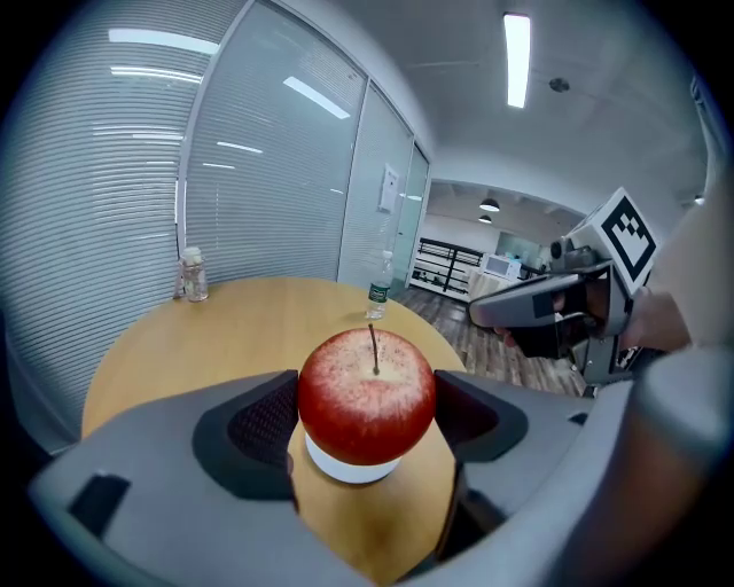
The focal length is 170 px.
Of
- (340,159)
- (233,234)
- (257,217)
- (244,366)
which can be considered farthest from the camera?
(340,159)

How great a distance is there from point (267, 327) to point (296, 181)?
85.2 cm

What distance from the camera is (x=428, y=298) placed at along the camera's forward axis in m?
2.936

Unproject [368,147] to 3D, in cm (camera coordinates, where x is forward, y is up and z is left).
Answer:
(122.0, 123.0, -1.0)

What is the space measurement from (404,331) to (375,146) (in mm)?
1622

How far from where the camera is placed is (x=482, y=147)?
2.139m

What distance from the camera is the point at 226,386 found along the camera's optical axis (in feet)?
0.159

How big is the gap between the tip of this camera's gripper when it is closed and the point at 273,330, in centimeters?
40.5

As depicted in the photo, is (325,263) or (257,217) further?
(325,263)

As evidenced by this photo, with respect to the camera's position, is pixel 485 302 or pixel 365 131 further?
pixel 365 131

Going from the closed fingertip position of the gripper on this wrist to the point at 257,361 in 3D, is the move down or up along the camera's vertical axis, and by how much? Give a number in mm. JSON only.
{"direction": "down", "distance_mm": 95}

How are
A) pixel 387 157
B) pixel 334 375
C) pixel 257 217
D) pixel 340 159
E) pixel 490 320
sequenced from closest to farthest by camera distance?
pixel 334 375
pixel 490 320
pixel 257 217
pixel 340 159
pixel 387 157

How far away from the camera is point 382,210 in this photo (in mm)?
1725

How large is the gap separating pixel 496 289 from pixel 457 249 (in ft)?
5.056

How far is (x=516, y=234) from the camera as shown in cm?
381.7

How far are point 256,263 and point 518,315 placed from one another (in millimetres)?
1031

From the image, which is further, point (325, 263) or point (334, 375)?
point (325, 263)

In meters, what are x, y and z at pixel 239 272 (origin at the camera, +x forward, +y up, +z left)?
(0.762, 0.099, 0.655)

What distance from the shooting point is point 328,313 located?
554mm

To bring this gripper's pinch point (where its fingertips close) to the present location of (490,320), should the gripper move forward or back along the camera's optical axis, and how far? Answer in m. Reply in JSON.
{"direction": "forward", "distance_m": 0.034}

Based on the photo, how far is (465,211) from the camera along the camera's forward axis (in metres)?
4.344

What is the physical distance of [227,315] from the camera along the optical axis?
43.1 centimetres

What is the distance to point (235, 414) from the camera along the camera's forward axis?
1.46 inches

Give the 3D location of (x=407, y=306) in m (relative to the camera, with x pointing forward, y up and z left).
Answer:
(2.457, -0.220, -0.582)

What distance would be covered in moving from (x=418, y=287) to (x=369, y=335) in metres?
3.514

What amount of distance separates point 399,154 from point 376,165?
0.551 m

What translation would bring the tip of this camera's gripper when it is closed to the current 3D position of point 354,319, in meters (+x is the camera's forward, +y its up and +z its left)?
(0.436, -0.036, 0.048)
